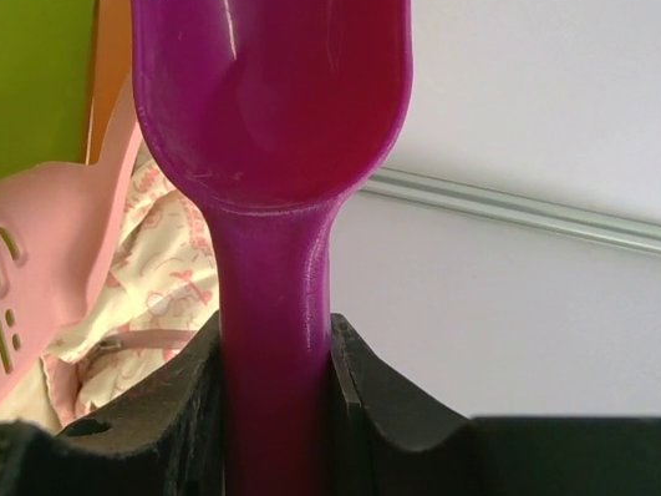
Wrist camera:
[request] depth check: the spot at column 143, row 36 vs the spot at column 545, row 140, which is farther
[reply] spot at column 545, row 140
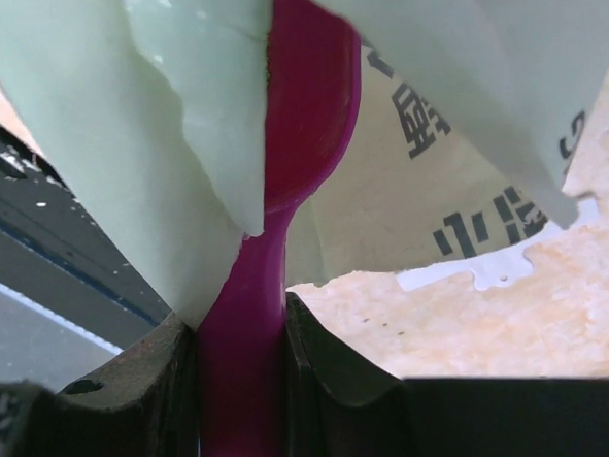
[request] depth check: the spot at column 174, row 109 vs the spot at column 520, row 330, which is farther
[reply] spot at column 520, row 330
